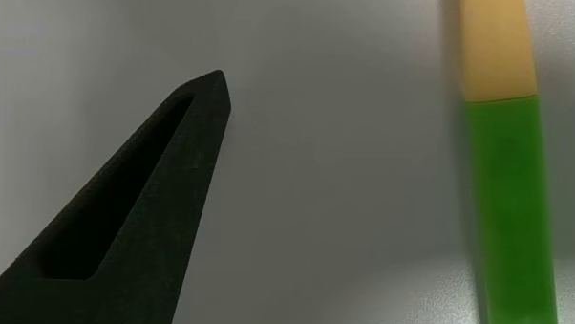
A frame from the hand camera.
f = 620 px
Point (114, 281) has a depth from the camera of 79 mm.
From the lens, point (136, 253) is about 85 mm away.
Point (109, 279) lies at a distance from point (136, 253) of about 7 mm.
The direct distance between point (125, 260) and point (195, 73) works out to 65 mm.
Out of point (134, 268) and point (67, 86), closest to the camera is point (134, 268).
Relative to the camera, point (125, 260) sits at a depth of 82 mm.
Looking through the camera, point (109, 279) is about 78 mm away.
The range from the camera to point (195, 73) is 138 mm.
